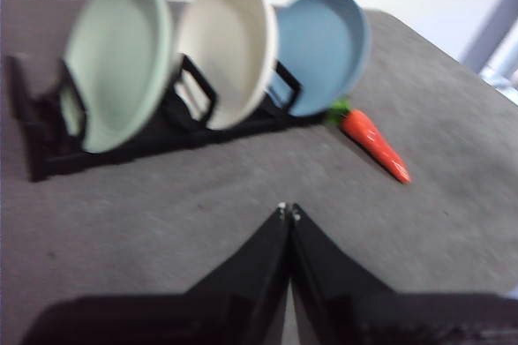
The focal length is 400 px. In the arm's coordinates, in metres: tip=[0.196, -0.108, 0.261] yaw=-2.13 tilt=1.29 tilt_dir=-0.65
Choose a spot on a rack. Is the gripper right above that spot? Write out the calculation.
Rack: pixel (54, 151)
Where the gripper would land: below the picture
Gap right in the picture ~ -0.189 m
Gap up in the picture ~ 0.239 m
Picture right, in the arm's axes = (cos(yaw), sin(yaw)) = (cos(-2.13), sin(-2.13)) = (-0.531, -0.848)
Picture up, in the arm's axes = (-sin(yaw), cos(yaw)) = (0.848, -0.531)
Move = gap right * picture right + gap up * picture up = -0.189 * (-0.531, -0.848) + 0.239 * (0.848, -0.531) = (0.303, 0.033) m
New position = tip + move = (0.196, -0.108) + (0.303, 0.033) = (0.499, -0.075) m
Length of the move = sqrt(0.303**2 + 0.033**2) = 0.305 m
Lined up (within 0.02 m)? 0.305 >= 0.02, so no
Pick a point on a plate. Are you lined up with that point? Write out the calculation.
Plate: pixel (228, 34)
Where the gripper would land: below the picture
Gap right in the picture ~ -0.044 m
Gap up in the picture ~ 0.414 m
Picture right, in the arm's axes = (cos(yaw), sin(yaw)) = (cos(-2.13), sin(-2.13)) = (-0.531, -0.848)
Picture up, in the arm's axes = (-sin(yaw), cos(yaw)) = (0.848, -0.531)
Move = gap right * picture right + gap up * picture up = -0.044 * (-0.531, -0.848) + 0.414 * (0.848, -0.531) = (0.374, -0.183) m
New position = tip + move = (0.196, -0.108) + (0.374, -0.183) = (0.570, -0.291) m
Length of the move = sqrt(0.374**2 + (-0.183)**2) = 0.416 m
Lined up (within 0.02 m)? 0.416 >= 0.02, so no
